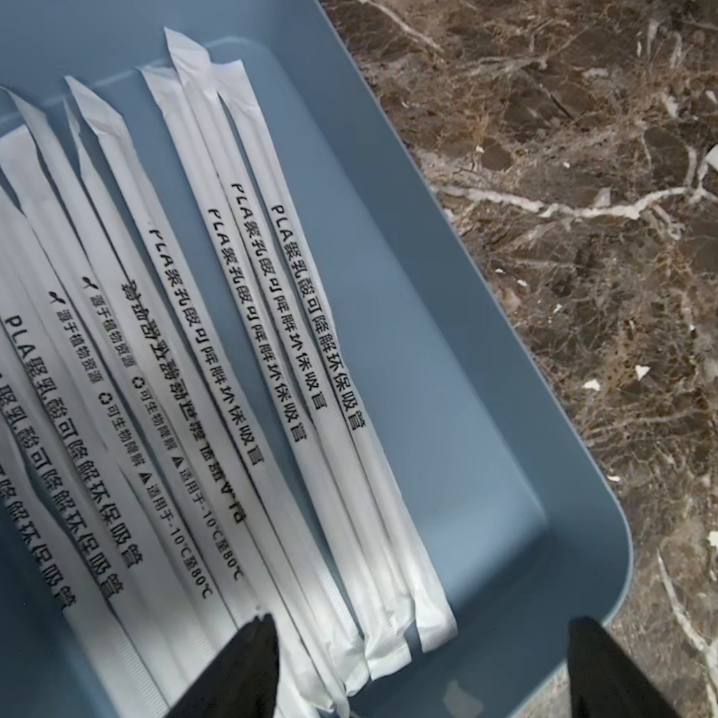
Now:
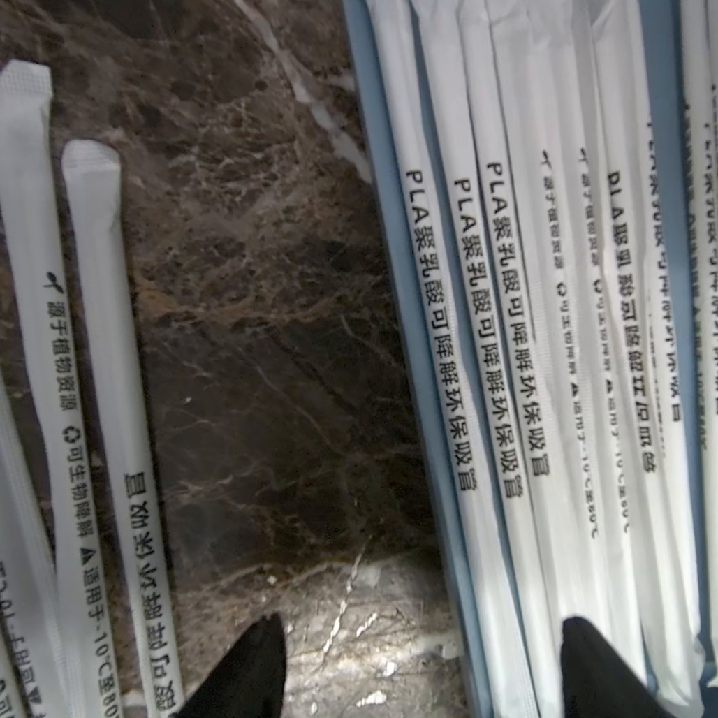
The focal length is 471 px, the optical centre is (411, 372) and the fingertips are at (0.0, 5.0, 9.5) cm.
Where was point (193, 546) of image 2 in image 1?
out of view
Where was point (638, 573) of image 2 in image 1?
[263, 606]
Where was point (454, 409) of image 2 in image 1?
[29, 542]
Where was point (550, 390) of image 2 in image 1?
[124, 486]
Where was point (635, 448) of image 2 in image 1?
[221, 504]
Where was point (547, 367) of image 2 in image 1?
[113, 469]
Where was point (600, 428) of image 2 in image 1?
[179, 501]
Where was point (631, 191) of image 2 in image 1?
[154, 291]
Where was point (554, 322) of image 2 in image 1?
[105, 428]
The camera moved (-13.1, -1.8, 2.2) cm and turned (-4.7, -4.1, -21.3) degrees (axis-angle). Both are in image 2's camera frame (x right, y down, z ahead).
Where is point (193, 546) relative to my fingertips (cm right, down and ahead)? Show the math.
Same point in image 1: out of view, so can't triangulate
Estimated depth ≈ 13.2 cm
Right of the camera ≈ -6.1 cm
Down from the camera ≈ 4.6 cm
Offset = (right, down, depth) - fingertips = (-6.1, 4.6, 13.2) - (0.0, 5.0, 9.5) = (-6.1, -0.4, 3.7) cm
Between the fingers? no
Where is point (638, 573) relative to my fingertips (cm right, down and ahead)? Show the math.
Same point in image 1: (263, 606)
Lens distortion: small
Corrected for the turn = (263, 606) rotated by (4.7, 4.1, 21.3) degrees = (239, 497)
Parallax in x = 239 - 638 = -399 px
Pixels from centre = 239 - 411 = -172 px
Depth = (focal length × move right - pixels from centre × move ahead) / parallax = (471 × (-13.1) - (-172) × 2.2) / (-399) = (-6170.1 - (-378.4)) / (-399) = -5791.7 / (-399) = 14.5 cm
Right of the camera ≈ 7.0 cm
Down from the camera ≈ 5.8 cm
Offset = (right, down, depth) - fingertips = (7.0, 5.8, 14.5) - (0.0, 5.0, 9.5) = (7.0, 0.8, 5.0) cm
Between the fingers? no
